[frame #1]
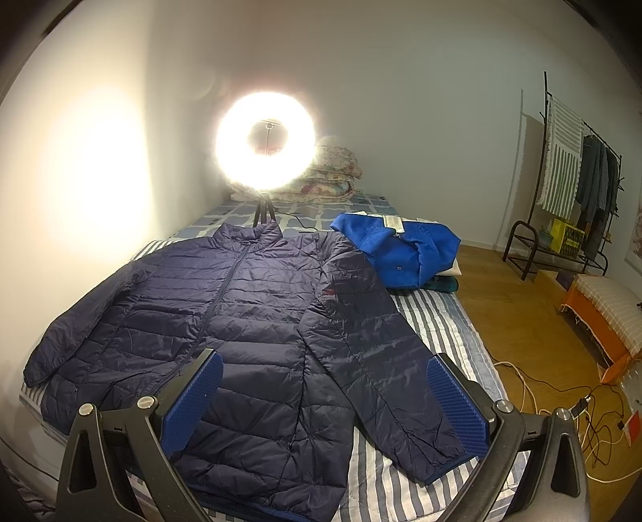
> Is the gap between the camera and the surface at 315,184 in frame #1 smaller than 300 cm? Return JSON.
{"value": true}
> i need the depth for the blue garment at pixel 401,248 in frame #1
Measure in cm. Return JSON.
{"value_cm": 56.8}
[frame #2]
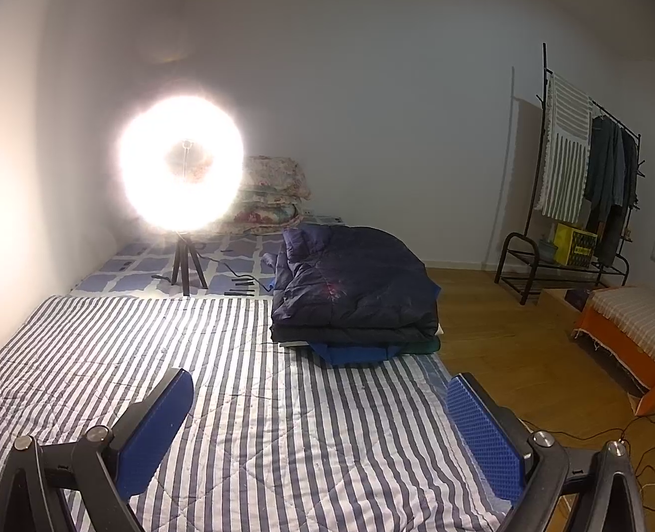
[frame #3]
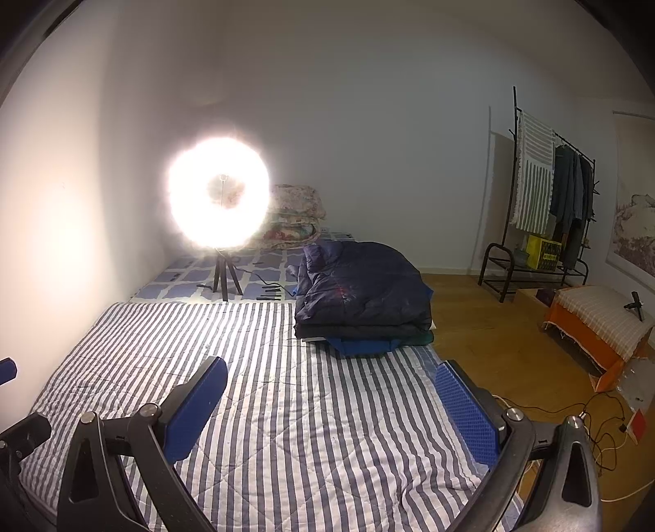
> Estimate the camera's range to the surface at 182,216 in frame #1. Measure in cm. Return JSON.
{"value_cm": 107.4}
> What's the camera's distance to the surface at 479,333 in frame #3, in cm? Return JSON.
{"value_cm": 120.4}
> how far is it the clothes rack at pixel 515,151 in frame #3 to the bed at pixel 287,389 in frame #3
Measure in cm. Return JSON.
{"value_cm": 253.6}
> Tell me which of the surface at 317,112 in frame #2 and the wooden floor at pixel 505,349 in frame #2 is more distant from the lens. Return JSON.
{"value": "surface at 317,112 in frame #2"}
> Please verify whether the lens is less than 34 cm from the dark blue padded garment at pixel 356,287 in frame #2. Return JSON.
{"value": false}
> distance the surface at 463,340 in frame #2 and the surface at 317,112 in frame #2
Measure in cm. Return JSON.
{"value_cm": 135.2}
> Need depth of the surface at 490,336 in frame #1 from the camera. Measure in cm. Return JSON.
{"value_cm": 89.9}
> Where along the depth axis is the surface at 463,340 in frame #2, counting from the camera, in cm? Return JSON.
{"value_cm": 124.3}
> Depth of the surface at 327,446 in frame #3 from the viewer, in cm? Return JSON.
{"value_cm": 31.9}
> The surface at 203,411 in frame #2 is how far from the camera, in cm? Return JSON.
{"value_cm": 38.8}
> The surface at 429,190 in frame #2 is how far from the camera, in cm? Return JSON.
{"value_cm": 180.7}
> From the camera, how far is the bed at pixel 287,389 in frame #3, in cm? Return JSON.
{"value_cm": 43.1}
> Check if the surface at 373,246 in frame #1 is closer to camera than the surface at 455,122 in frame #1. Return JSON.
{"value": true}
